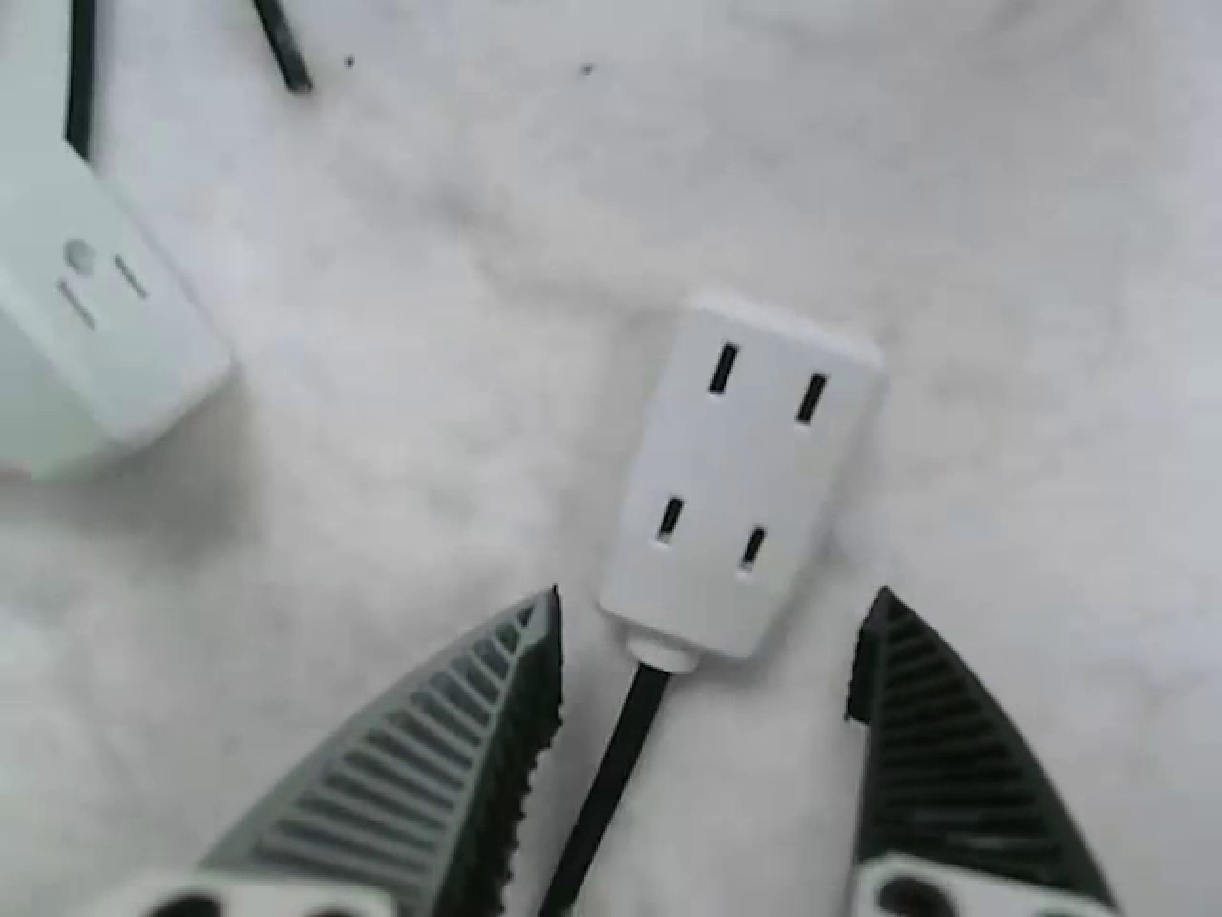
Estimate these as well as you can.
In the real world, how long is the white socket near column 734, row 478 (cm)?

about 5.1 cm

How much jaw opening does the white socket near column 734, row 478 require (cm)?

about 2.8 cm

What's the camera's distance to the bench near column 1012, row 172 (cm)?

about 12.4 cm

